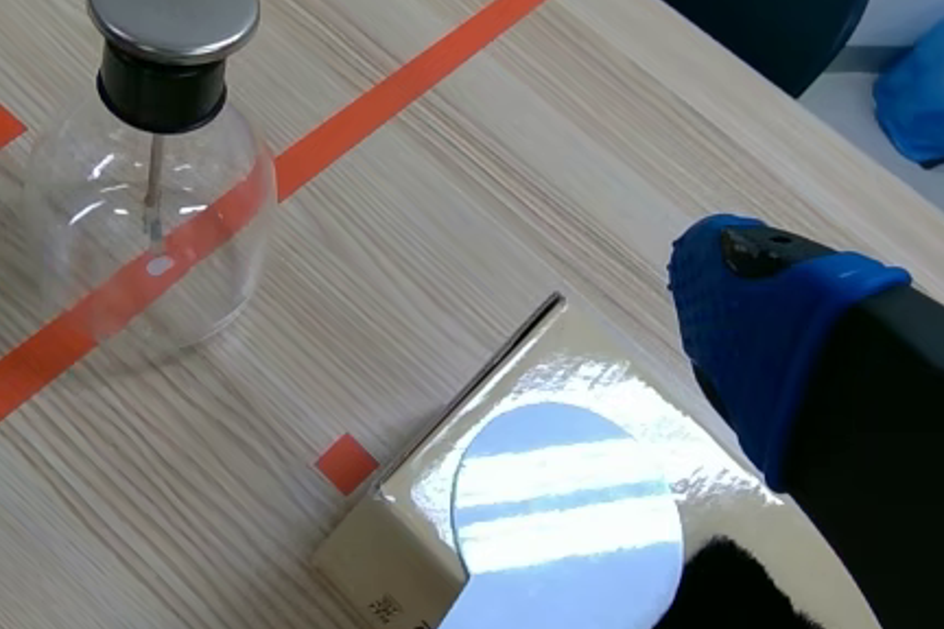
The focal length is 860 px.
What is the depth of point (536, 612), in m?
0.24
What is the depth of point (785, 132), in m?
0.53
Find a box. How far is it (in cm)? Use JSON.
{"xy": [392, 562], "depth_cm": 25.8}
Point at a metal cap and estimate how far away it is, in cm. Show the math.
Position in the image: (167, 1)
Edge pixels: (88, 3), (258, 3)
Size in pixels = 258 − 88 = 170 px
Real size ≈ 5.0 cm
Distance = focal length × real size ÷ size in pixels = 860 × 5.0 ÷ 170 = 25.3 cm
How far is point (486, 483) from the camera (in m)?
0.25
